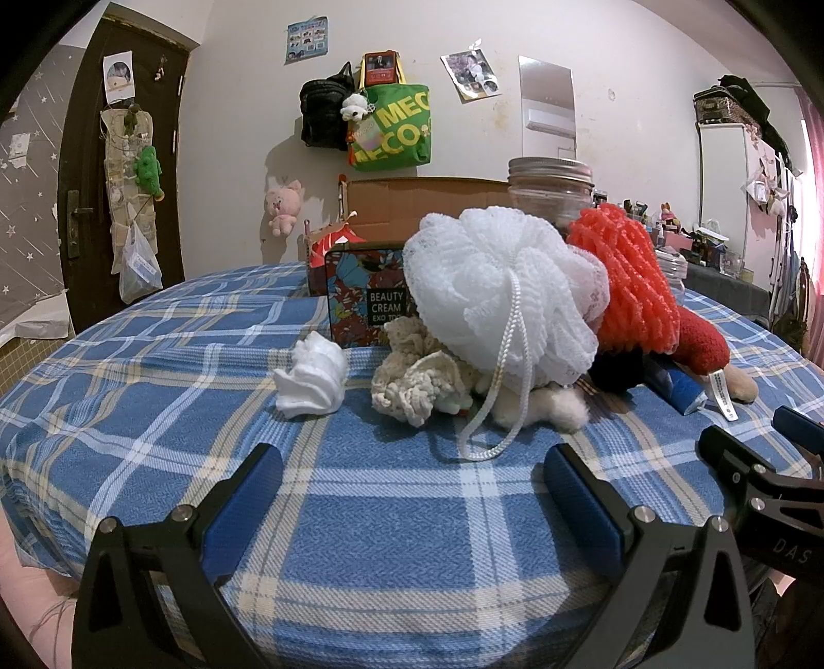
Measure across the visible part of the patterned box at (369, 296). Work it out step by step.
True span ≈ 6.0 cm
Endpoints: (366, 243), (373, 344)
Span in the image = √((373 − 366)² + (344 − 243)²) = 101 px
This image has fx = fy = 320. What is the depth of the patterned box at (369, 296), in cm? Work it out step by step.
Depth = focal length × true span ÷ span in the image = 320 × 6.0 ÷ 101 = 19.0 cm
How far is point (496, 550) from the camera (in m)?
0.08
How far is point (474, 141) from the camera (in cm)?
116.0
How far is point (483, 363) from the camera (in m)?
0.12
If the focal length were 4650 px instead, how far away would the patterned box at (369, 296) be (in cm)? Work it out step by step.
Depth = focal length × true span ÷ span in the image = 4650 × 6.0 ÷ 101 = 276.2 cm
